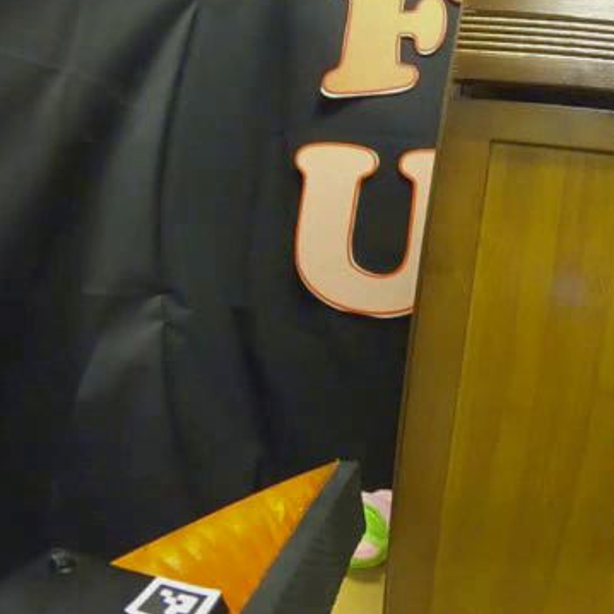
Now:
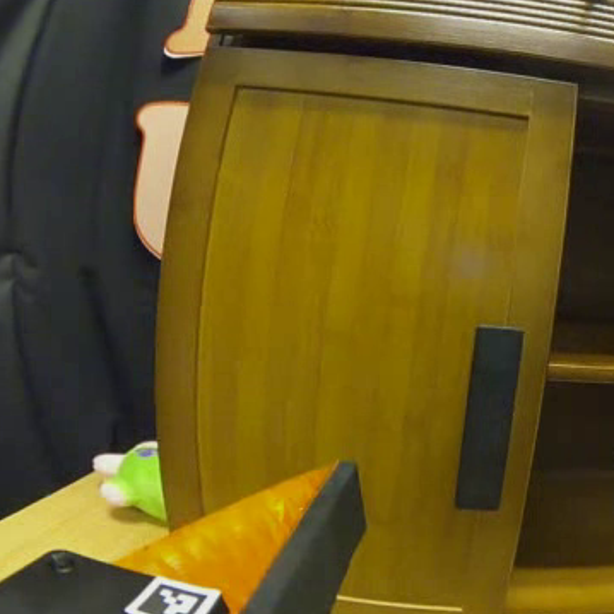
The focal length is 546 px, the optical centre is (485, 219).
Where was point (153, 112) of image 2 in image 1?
[314, 152]
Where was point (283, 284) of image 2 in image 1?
[553, 345]
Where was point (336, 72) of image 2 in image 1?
[598, 127]
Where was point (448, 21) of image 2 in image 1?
out of view
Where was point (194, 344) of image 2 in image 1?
[450, 408]
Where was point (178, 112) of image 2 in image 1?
[354, 155]
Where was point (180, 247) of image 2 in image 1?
[438, 307]
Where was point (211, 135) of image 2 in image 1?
[468, 192]
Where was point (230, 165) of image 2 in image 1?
[490, 222]
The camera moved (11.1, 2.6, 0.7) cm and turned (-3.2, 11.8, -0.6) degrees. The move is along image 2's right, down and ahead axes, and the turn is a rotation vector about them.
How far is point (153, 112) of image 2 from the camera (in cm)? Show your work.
Same point in image 1: (314, 152)
Lens distortion: too large to triangulate
Depth by eye: about 82.4 cm
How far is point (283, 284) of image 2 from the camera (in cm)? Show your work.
Same point in image 1: (553, 345)
Lens distortion: too large to triangulate
Depth by eye: about 36.0 cm
